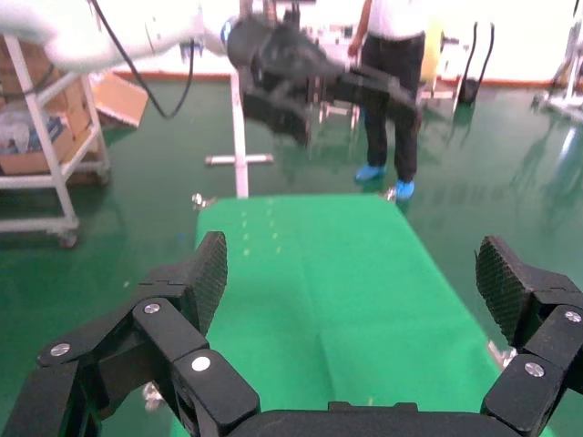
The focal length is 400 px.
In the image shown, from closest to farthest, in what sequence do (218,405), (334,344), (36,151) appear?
(218,405) < (334,344) < (36,151)

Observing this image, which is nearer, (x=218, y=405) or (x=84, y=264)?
(x=218, y=405)

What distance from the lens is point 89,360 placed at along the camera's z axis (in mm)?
91

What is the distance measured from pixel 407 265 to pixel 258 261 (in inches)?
14.89

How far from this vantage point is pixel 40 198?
97.79 inches

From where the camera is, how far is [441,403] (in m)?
0.655

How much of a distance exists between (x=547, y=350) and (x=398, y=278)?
2.934 feet

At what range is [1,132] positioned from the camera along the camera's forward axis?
6.326 ft

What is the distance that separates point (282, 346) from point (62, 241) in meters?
1.803

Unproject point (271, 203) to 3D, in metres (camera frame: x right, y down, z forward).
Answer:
(-0.057, -0.046, 1.255)

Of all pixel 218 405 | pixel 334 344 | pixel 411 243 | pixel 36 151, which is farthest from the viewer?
pixel 36 151

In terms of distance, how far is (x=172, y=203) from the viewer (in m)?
2.529

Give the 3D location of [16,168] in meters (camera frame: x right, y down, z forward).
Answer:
(-1.297, -0.235, 2.011)

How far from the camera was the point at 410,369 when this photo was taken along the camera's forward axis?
72.0 centimetres

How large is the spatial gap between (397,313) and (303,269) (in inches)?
10.13

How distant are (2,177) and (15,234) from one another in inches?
18.08

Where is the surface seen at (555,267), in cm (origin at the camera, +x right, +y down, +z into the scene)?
(145.2, 26.9, 204.4)

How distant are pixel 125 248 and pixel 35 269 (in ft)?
1.333

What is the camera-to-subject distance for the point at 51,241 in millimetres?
2248

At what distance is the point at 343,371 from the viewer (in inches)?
28.53

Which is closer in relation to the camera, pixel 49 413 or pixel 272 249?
pixel 49 413

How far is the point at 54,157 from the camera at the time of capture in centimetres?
190.6
